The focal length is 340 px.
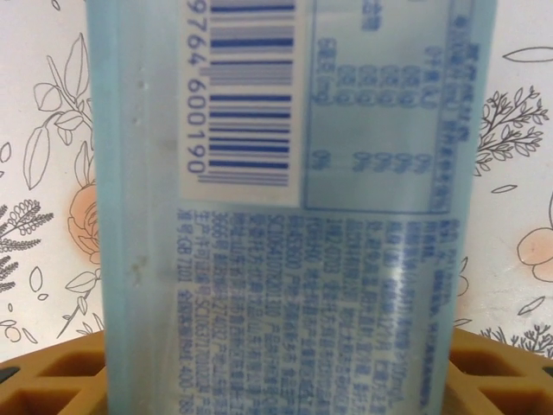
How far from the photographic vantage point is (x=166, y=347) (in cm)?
4.6

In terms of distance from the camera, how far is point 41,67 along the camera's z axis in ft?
0.331

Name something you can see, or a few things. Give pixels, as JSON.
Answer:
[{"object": "blue-labelled clear plastic bottle", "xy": [276, 215]}]

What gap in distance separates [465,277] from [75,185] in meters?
0.117

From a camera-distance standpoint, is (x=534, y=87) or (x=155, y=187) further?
(x=534, y=87)

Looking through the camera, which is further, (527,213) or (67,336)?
(67,336)

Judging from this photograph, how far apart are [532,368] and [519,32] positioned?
0.245ft

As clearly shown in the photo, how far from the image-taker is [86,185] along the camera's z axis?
10.4cm

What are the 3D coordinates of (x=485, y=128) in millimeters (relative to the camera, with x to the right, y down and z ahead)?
(52, -20, 85)

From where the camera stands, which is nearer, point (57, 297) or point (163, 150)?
point (163, 150)

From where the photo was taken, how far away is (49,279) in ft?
0.367

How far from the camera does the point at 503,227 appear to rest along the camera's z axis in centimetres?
8.8

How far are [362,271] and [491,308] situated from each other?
0.238 feet

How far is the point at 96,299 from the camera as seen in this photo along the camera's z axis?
0.110m

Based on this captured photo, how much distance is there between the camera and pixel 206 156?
4.1cm

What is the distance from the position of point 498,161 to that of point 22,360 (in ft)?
0.382

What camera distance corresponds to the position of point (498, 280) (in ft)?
0.295

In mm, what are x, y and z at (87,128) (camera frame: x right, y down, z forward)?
(-57, -24, 102)
